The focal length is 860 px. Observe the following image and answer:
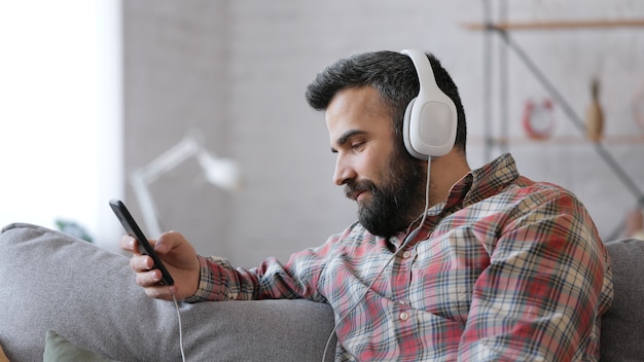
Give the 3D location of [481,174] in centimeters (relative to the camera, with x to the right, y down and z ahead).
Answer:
(25, -1, 137)

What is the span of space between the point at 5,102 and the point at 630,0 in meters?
2.57

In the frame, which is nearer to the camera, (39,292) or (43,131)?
(39,292)

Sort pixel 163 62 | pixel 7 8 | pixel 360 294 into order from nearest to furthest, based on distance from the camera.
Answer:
pixel 360 294 < pixel 7 8 < pixel 163 62

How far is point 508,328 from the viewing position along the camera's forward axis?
115cm

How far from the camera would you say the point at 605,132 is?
148 inches

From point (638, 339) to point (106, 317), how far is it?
2.73 feet

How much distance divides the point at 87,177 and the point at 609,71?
2.24m

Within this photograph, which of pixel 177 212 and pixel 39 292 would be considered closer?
pixel 39 292

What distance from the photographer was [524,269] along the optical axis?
3.85 ft

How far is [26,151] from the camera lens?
2924mm

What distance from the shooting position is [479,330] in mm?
1183

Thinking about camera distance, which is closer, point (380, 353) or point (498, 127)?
point (380, 353)

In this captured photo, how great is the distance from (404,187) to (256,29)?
9.41ft

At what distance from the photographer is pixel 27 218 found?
2912 mm

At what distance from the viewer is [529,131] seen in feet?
11.9

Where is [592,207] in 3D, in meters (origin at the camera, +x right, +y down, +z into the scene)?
(1.17, 0.11, 3.75)

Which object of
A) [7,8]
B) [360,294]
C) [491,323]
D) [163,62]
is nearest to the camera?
[491,323]

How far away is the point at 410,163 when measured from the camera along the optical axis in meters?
1.47

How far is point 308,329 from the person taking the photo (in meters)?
1.42

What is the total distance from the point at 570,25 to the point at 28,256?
267 cm

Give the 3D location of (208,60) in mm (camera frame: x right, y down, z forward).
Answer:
(-529, -563, 4016)

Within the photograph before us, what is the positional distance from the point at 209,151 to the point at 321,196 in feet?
1.88
